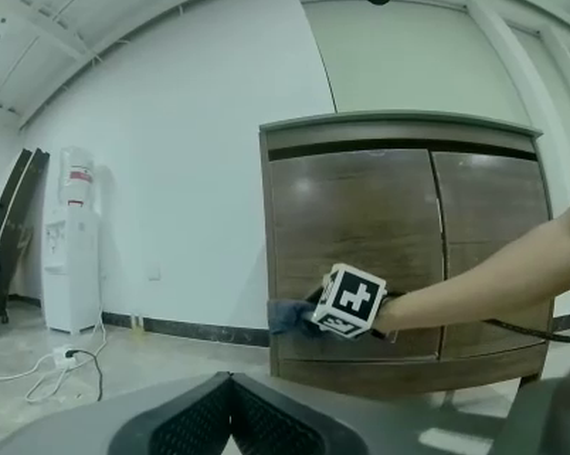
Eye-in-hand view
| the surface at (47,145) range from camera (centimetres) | 140.8 |
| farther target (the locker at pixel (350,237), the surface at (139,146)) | surface at (139,146) |
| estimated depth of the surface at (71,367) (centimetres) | 43.5 |
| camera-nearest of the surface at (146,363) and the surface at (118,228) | surface at (146,363) |
